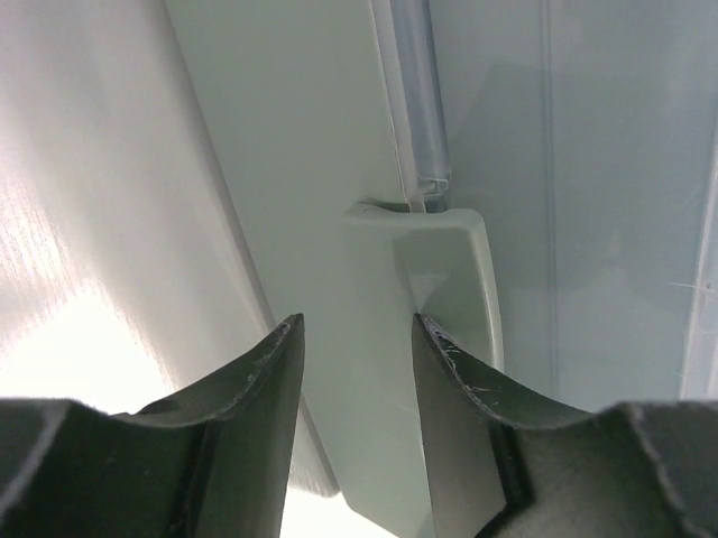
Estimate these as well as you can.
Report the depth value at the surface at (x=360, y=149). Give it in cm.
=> 15.0 cm
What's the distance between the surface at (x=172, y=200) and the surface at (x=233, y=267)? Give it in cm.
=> 4.6 cm
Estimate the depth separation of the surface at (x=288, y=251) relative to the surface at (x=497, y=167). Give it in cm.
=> 4.6 cm
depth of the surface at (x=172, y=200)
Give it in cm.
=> 18.7 cm
